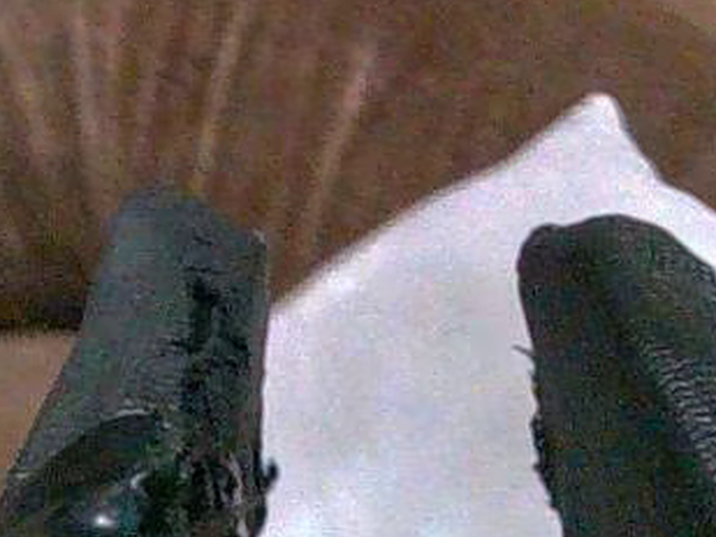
more remote of the surface at column 710, row 179 and the surface at column 670, row 290: surface at column 710, row 179
spatial distance the surface at column 107, row 63 to the surface at column 670, row 290 (mm): 636
true distance the surface at column 318, row 218 to the surface at column 31, row 165 (mm): 231
the surface at column 31, row 165 depth (from camera) (mm): 685
the surface at column 52, row 188–the surface at column 432, row 484 distance (mm): 480
depth to the surface at column 52, row 188 (mm): 693
closest to lens, the surface at column 432, row 484 or the surface at column 318, row 218: surface at column 432, row 484
viewer distance to the surface at column 107, row 63 (mm): 663
